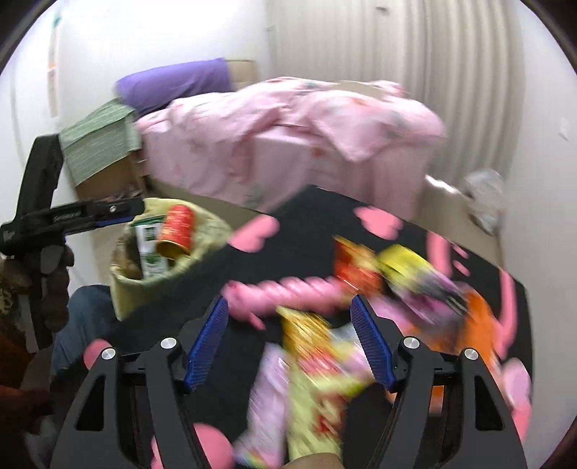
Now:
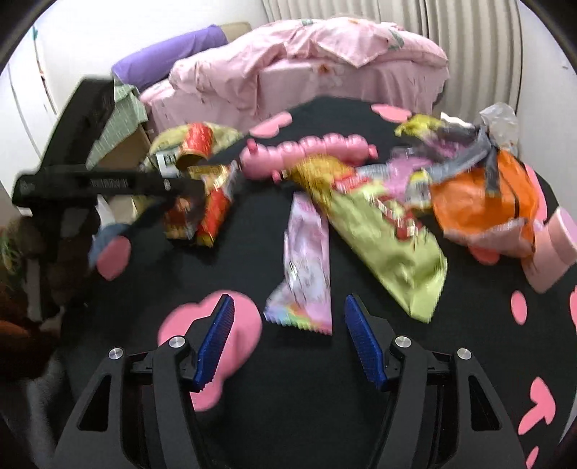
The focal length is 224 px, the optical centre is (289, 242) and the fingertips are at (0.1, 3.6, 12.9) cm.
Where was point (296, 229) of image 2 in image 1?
[262, 392]
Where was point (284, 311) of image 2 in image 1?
[248, 458]
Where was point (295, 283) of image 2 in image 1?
[258, 441]
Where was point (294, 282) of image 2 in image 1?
[257, 441]
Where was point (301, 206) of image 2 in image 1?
[271, 366]
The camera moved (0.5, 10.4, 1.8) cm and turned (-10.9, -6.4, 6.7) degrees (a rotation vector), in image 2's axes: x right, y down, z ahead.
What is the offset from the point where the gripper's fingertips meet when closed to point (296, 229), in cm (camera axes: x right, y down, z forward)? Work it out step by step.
Same point in image 1: (262, 392)
Lens distortion: too large to triangulate
Depth: about 15.9 cm
Right of the camera = (x - centre x) * depth / focal length = (296 - 289) * 15.9 / 224 = 0.5 cm
Down from the camera = (y - centre y) * depth / focal length = (229 - 242) * 15.9 / 224 = -0.9 cm
Offset = (right, down, depth) - fingertips = (0.5, -0.9, 15.9) - (0.1, 3.6, 12.9) = (0.4, -4.5, 3.0) cm
Between the fingers? no
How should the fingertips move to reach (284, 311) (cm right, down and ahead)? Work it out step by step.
Same point in image 1: (248, 458)
Lens distortion: too large to triangulate
Depth: about 11.4 cm
Right of the camera = (x - centre x) * depth / focal length = (284 - 289) * 11.4 / 224 = -0.3 cm
Down from the camera = (y - centre y) * depth / focal length = (311 - 242) * 11.4 / 224 = 3.5 cm
Offset = (right, down, depth) - fingertips = (-0.3, 3.5, 11.4) - (0.1, 3.6, 12.9) = (-0.4, -0.1, -1.5) cm
Between the fingers? yes
